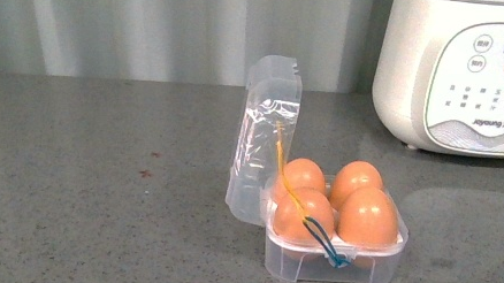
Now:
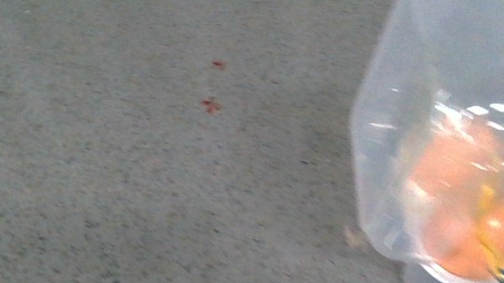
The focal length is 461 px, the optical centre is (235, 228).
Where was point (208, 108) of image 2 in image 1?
[143, 175]
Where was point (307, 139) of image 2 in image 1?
[211, 194]
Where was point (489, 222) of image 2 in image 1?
[309, 204]
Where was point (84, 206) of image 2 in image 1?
[37, 217]
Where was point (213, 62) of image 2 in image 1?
[152, 153]
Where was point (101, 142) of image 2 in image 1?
[59, 186]
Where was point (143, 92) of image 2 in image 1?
[97, 164]
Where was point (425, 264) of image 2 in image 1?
[271, 237]
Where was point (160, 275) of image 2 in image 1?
[87, 255]
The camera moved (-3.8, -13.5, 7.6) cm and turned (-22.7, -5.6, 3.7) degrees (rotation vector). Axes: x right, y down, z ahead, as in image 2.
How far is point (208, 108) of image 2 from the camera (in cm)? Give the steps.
In image 1: (143, 175)
Lens distortion: small
Without the rotation = (143, 175) rotated by (22.7, 5.6, -3.7) degrees = (171, -22)
Shift in y = -22 − 108 = -130 px
Pixels from centre = -22 − 228 = -250 px
Depth = (focal length × move down − pixels from centre × move ahead) ÷ shift = (461 × (-13.5) − (-250) × 7.6) ÷ (-130) = (-6223.5 − (-1900)) ÷ (-130) = -4323.5 ÷ (-130) = 33.3 cm
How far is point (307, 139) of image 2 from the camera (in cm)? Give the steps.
In image 1: (211, 194)
Lens distortion: small
Without the rotation = (211, 194) rotated by (22.7, 5.6, -3.7) degrees = (248, -6)
Shift in y = -6 − 139 = -145 px
Pixels from centre = -6 − 228 = -234 px
Depth = (focal length × move down − pixels from centre × move ahead) ÷ shift = (461 × (-13.5) − (-234) × 7.6) ÷ (-145) = (-6223.5 − (-1778.4)) ÷ (-145) = -4445.1 ÷ (-145) = 30.7 cm
